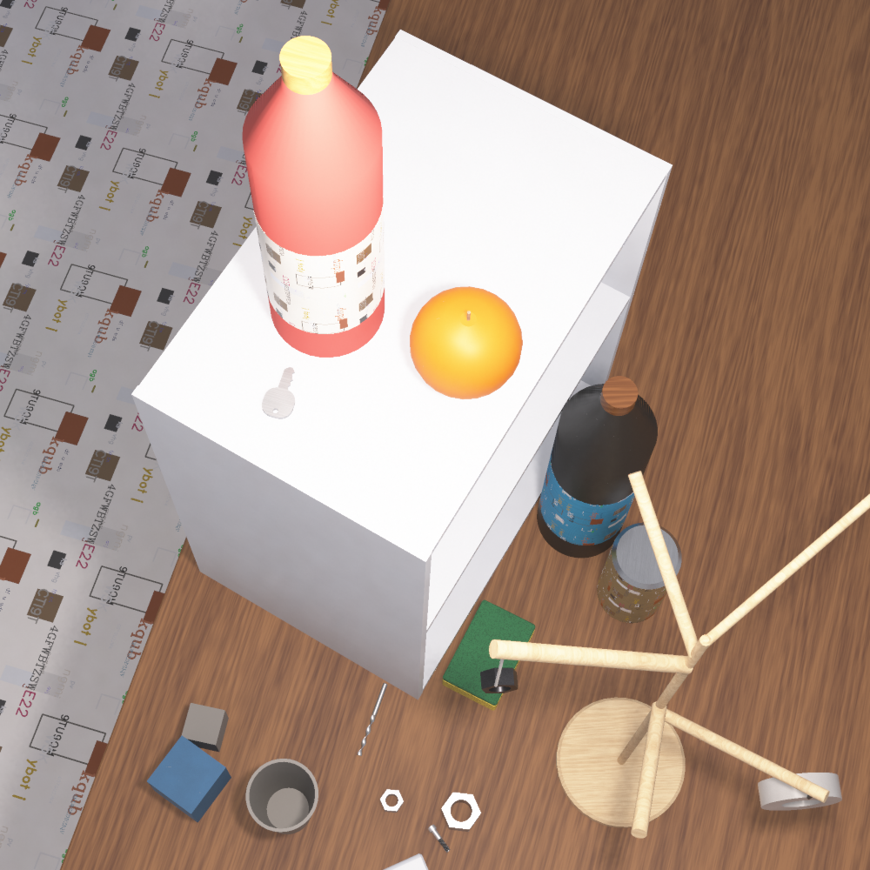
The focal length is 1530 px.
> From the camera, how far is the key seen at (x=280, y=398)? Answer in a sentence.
The z-distance from the camera to the key seen at (x=280, y=398) is 1.14m.
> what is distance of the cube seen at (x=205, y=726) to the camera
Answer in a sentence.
The cube seen at (x=205, y=726) has a depth from the camera of 1.45m.
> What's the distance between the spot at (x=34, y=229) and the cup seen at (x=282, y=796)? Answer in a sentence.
Measured in 3D, the distance from the spot at (x=34, y=229) to the cup seen at (x=282, y=796) is 1.38m.
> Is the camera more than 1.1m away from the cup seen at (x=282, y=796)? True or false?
True.
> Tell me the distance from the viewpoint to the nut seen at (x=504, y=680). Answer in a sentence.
The picture puts the nut seen at (x=504, y=680) at a depth of 1.16m.
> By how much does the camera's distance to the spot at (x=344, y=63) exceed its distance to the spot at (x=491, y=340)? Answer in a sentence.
The depth gap between the spot at (x=491, y=340) and the farther spot at (x=344, y=63) is 1.59m.
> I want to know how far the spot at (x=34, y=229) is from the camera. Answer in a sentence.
Relative to the camera, the spot at (x=34, y=229) sits at a depth of 2.54m.
